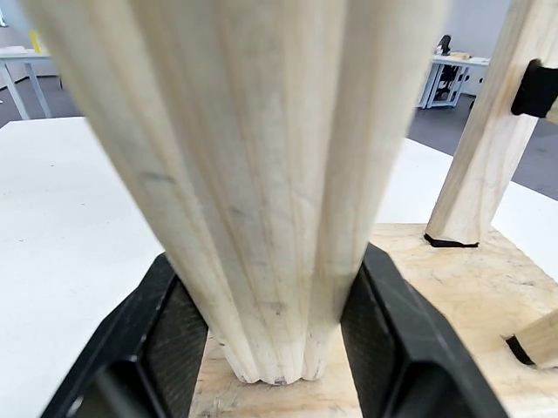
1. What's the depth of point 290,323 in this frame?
0.075 m
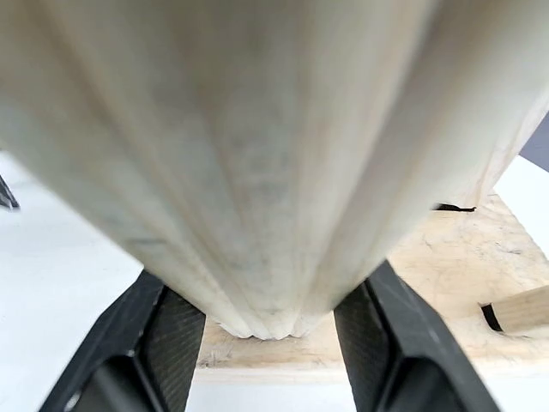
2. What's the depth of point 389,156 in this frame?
0.043 m
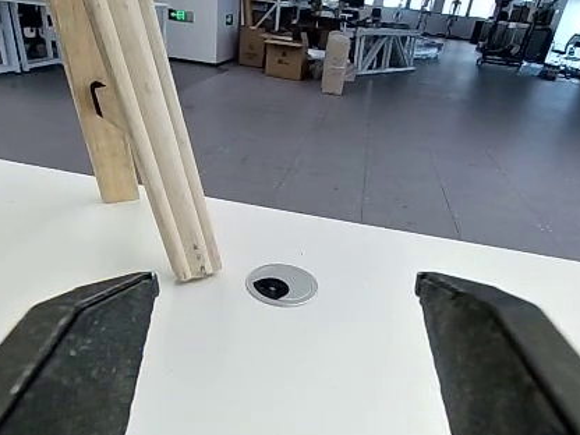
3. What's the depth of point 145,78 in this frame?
0.269 m
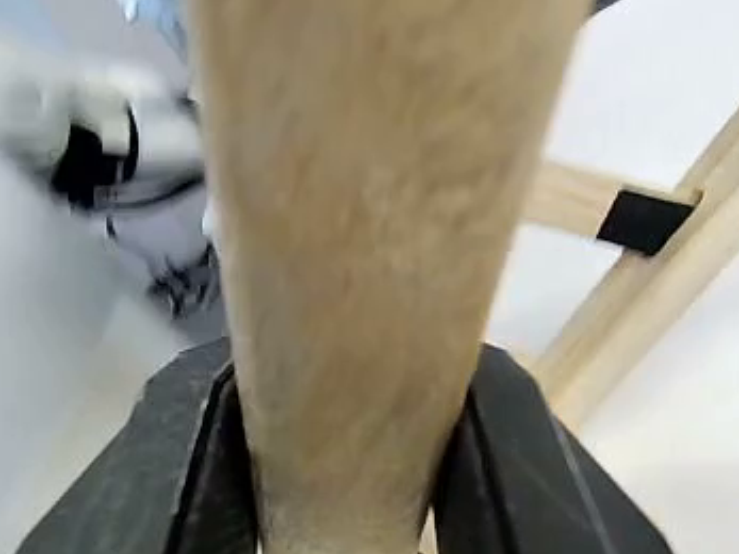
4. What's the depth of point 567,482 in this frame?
0.060 m
